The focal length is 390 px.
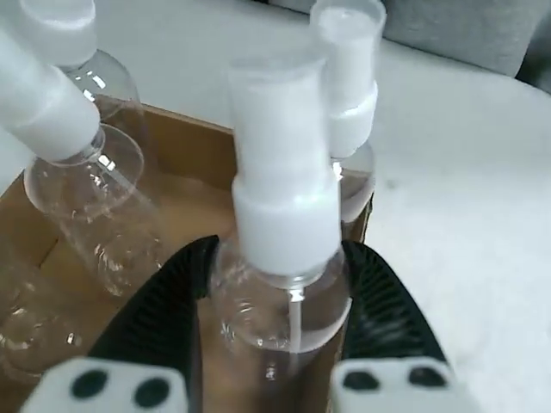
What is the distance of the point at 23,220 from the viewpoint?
0.616ft

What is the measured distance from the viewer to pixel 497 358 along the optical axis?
0.21 m

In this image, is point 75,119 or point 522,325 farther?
point 522,325

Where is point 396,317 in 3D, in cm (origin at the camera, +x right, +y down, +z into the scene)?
(2.7, 2.7, 9.5)

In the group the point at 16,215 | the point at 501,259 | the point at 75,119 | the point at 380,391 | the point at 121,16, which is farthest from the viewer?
the point at 121,16

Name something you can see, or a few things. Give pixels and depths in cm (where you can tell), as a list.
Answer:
- box [186,151]: 22.3 cm
- capped bottle [280,300]

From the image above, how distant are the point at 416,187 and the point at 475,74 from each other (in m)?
0.14

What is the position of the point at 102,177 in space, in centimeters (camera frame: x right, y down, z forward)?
(-6.3, -1.0, 13.4)

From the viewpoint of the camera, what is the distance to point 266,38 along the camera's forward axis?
33.0cm

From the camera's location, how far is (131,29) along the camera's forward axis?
0.31 m

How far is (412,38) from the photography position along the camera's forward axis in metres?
0.33

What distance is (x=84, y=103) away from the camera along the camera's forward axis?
114 millimetres

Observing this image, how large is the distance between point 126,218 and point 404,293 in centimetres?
10.9

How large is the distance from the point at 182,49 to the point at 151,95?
0.06 metres

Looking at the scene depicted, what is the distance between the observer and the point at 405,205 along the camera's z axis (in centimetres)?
25.5

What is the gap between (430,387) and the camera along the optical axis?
2.93 inches

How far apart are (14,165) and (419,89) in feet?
0.96

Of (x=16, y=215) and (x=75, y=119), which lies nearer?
(x=75, y=119)
